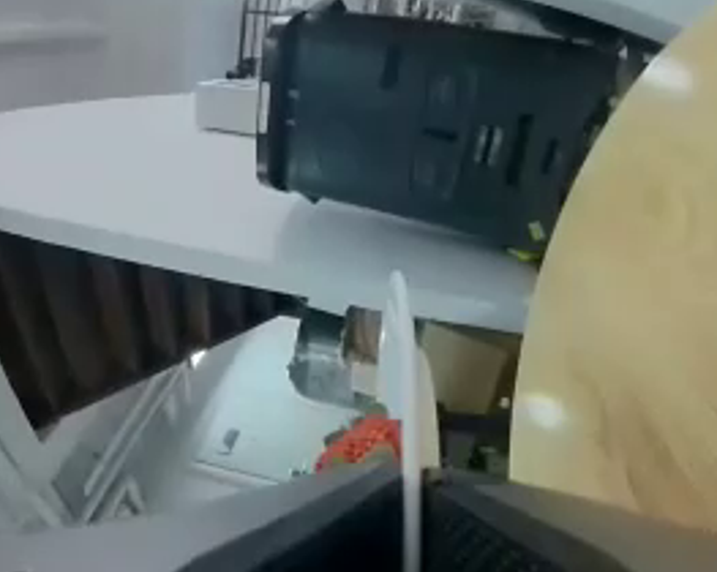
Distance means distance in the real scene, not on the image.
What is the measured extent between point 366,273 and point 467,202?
1.046 ft

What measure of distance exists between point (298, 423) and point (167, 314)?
1.961 m

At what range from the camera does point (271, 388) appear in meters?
4.209

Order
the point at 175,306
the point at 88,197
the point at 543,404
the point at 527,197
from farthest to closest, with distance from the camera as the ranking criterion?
1. the point at 175,306
2. the point at 88,197
3. the point at 527,197
4. the point at 543,404

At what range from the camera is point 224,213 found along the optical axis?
4.138 feet

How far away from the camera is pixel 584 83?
2.642ft

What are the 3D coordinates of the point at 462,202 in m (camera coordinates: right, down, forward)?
(0.261, -0.211, 1.001)

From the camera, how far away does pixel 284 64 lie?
88.8cm

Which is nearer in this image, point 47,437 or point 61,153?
point 61,153

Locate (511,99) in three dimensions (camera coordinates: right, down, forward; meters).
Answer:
(0.348, -0.434, 0.852)

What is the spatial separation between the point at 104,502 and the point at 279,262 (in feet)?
9.327

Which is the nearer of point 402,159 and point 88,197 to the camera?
point 402,159

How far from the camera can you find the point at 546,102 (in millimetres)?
840

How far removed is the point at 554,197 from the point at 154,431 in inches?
146.07

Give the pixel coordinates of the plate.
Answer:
[404,390]

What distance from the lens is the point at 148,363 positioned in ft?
8.492

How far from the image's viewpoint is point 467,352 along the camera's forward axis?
3.468ft

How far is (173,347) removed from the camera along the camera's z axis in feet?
8.608
